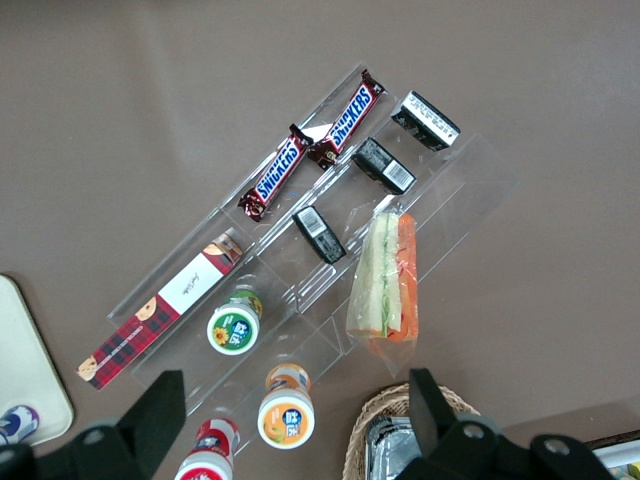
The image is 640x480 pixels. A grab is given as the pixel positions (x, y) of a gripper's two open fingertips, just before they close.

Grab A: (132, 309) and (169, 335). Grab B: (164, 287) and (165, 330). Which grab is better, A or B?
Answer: A

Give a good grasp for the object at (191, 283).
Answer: [[147, 293], [180, 326]]

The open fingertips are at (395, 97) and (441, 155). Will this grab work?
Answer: Yes

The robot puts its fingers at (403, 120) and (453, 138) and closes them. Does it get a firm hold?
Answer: No

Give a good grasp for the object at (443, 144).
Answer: [[397, 96], [445, 151]]

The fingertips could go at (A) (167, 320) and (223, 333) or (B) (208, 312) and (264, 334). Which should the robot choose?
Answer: B

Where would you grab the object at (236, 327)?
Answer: [[208, 307], [266, 335]]

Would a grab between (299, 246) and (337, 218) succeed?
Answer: Yes

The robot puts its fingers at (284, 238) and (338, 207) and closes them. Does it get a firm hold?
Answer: Yes

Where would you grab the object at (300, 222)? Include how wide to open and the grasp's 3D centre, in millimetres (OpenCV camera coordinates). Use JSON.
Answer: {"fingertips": [[301, 245], [336, 220]], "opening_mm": 51, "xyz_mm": [-7, -9, 470]}

